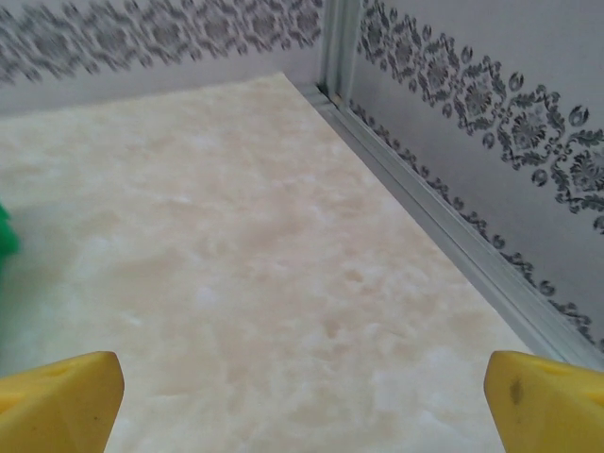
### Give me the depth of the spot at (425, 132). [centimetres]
41.5 cm

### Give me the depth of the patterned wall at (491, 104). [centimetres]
32.6 cm

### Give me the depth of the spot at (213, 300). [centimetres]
26.1 cm

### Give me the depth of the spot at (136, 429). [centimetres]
20.2 cm

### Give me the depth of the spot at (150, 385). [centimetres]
21.9 cm

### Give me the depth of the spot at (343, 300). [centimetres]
26.6 cm

